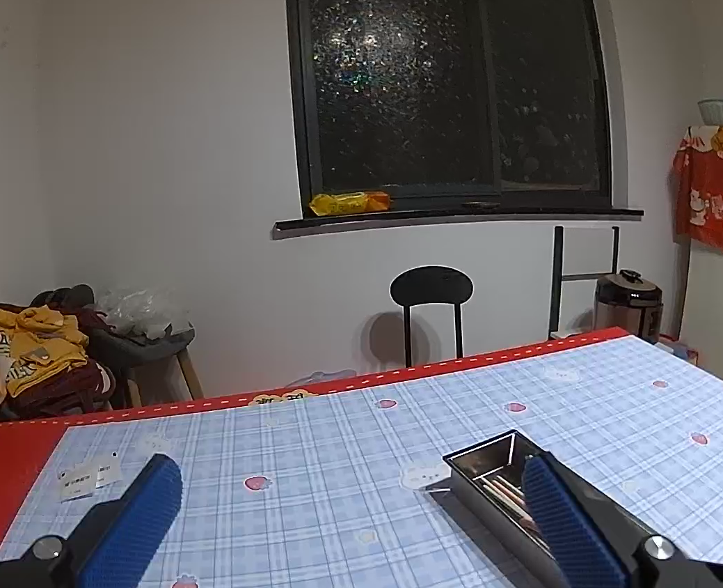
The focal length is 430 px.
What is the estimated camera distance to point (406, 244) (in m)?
1.412

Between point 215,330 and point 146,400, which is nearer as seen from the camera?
point 146,400

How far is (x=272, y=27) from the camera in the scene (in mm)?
1162

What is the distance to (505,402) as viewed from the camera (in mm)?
569

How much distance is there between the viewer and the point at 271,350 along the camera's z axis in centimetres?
137.4

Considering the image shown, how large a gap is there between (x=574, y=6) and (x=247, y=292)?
1.906 meters

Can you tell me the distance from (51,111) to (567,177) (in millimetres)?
1986

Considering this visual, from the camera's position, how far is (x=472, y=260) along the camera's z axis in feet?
4.863

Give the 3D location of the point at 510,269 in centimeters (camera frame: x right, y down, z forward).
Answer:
(55.2, -10.0, 153.2)

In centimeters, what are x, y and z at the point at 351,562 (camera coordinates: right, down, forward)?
(-0.8, 22.9, 31.7)

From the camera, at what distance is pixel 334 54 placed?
52.01 inches

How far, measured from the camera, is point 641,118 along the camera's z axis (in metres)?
1.534

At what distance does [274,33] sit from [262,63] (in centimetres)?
11.2

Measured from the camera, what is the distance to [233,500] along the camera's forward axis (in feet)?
1.320

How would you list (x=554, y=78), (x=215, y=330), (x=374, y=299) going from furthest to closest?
1. (x=554, y=78)
2. (x=374, y=299)
3. (x=215, y=330)

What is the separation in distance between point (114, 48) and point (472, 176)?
1342mm

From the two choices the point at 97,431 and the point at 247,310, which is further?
the point at 247,310

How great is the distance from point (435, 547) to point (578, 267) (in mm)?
1560

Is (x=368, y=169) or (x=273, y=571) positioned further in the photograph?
(x=368, y=169)

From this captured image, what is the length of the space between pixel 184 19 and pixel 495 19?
45.87 inches

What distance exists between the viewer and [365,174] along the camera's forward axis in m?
1.441

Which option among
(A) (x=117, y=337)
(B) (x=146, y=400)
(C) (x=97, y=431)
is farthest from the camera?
(B) (x=146, y=400)

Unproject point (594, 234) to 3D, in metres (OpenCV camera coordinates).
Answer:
(0.969, -0.269, 1.597)
